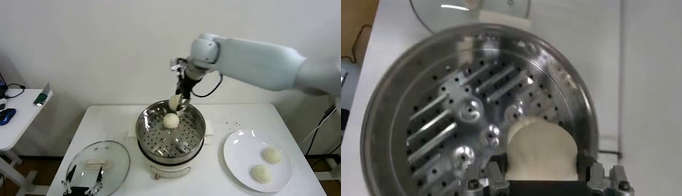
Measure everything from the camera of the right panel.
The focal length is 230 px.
* **point [637, 171] depth from viewpoint:** 18.3 inches
* **depth to the held bun at [540, 151]:** 8.3 inches
* **depth reading for point [625, 86]:** 22.2 inches
* **closer to viewer point [373, 12] vs point [348, 177]:** point [348, 177]
* **point [373, 12] to the held bun at [540, 151] dist:** 54.4 inches
* **Distance (point [344, 174], point [629, 49]):** 27.1 inches
* **point [629, 49] behind point [674, 33] (depth):** 5.8 inches
* **true distance point [348, 177] to point [625, 86]:** 25.0 inches
